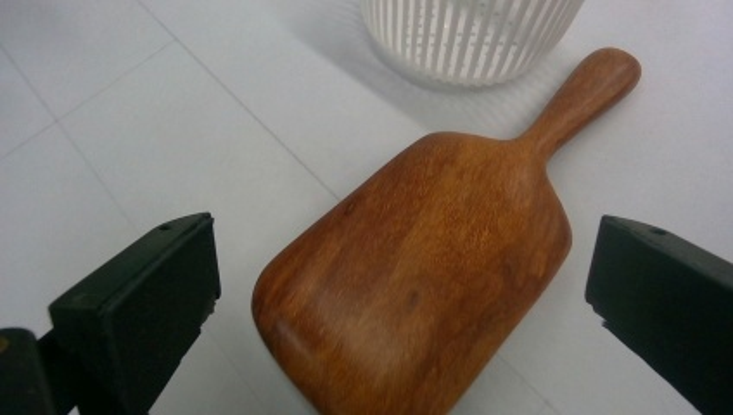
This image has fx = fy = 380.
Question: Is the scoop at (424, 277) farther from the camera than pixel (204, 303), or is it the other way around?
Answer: scoop at (424, 277)

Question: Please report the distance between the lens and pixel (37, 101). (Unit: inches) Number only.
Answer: 9.7

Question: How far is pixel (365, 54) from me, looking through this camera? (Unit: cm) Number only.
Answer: 24.0

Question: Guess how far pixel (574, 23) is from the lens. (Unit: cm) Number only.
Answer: 23.6

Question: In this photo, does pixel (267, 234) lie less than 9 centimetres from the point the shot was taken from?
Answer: No.

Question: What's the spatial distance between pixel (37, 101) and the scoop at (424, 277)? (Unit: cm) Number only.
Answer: 27.9

